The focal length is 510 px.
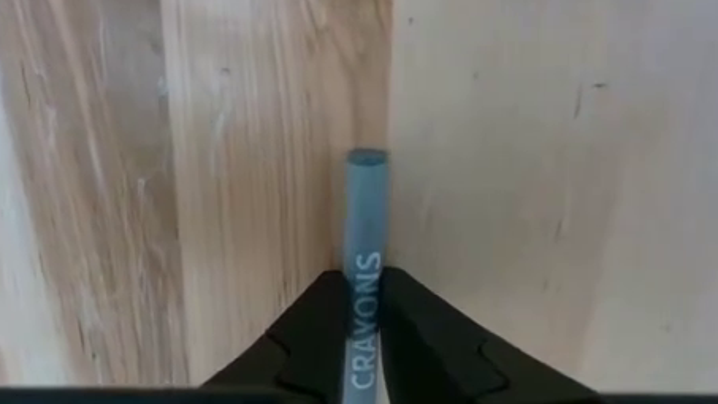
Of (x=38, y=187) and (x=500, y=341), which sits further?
(x=38, y=187)

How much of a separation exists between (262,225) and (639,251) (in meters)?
0.07

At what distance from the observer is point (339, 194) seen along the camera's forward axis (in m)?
0.10

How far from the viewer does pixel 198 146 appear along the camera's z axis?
9.9 centimetres

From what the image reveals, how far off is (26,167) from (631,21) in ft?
0.39

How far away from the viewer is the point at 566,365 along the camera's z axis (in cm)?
11.0

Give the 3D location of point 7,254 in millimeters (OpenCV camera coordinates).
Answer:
(-78, 12, 107)

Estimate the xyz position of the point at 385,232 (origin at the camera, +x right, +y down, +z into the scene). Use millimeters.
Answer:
(5, 6, 101)

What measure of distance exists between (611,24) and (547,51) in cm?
1.1

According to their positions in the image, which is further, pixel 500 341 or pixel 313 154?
pixel 313 154

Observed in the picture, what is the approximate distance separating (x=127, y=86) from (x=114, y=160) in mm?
15

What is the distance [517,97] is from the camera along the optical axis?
0.311 ft

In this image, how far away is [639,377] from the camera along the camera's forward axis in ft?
0.36

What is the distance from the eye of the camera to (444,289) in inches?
4.17

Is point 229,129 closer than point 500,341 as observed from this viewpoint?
No

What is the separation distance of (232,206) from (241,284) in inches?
0.68

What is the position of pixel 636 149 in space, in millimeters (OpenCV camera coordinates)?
(50, -9, 97)

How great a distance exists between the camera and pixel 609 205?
0.10m

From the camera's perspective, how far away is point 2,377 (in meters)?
0.12

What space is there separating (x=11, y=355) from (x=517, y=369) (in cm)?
11.4

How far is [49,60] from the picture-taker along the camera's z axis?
0.312 ft
